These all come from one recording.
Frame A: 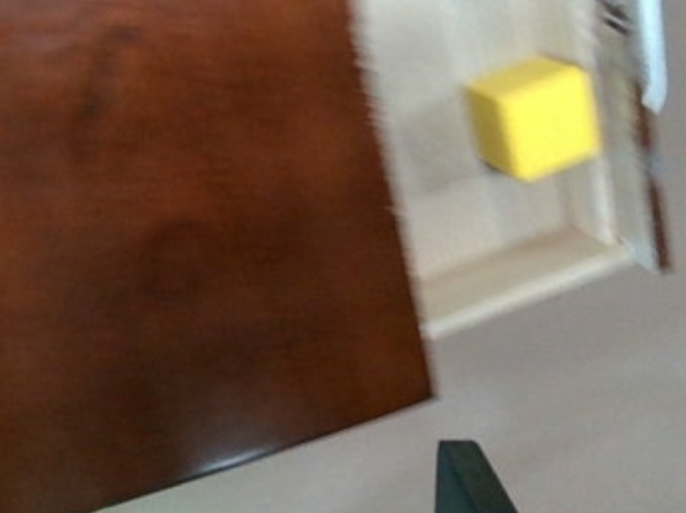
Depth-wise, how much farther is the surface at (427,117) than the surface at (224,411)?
about 9.0 centimeters

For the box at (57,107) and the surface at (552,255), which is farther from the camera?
the surface at (552,255)

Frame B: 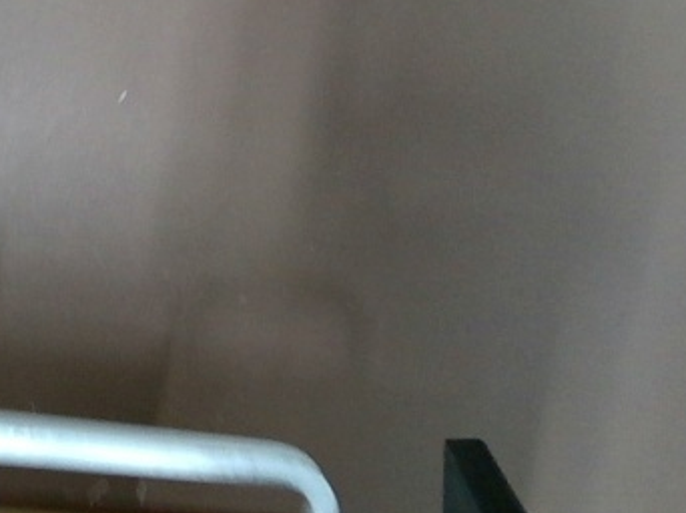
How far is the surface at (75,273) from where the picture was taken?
about 33.4 centimeters

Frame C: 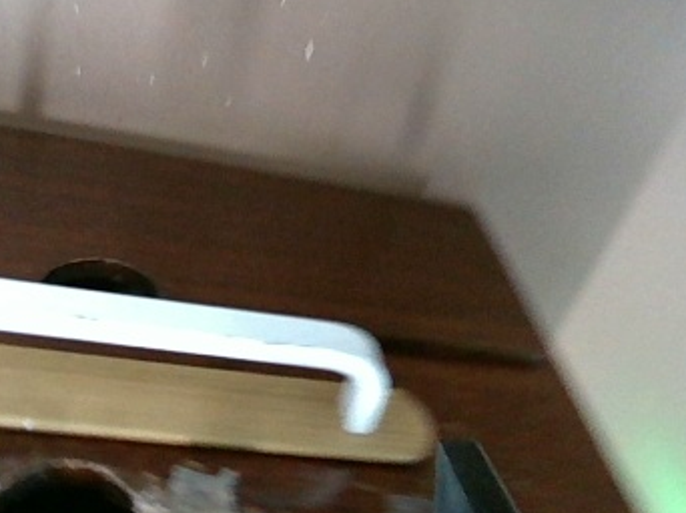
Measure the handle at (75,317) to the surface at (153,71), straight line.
about 15.8 centimeters

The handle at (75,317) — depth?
about 19.4 centimeters

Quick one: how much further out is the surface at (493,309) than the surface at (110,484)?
about 11.5 centimeters

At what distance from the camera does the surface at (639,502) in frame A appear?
about 82.0 centimeters

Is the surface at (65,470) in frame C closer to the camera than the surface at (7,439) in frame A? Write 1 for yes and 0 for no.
1

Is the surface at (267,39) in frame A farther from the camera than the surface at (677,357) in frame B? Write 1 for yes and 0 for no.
0

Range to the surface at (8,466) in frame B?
about 28.2 centimeters

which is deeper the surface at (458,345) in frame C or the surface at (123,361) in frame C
the surface at (458,345) in frame C

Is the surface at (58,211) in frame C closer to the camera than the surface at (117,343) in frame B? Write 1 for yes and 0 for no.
1

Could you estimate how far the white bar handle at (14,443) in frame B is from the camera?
about 19.8 centimeters

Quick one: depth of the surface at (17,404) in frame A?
about 36.4 centimeters

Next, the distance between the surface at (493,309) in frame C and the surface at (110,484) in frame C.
about 17.0 centimeters

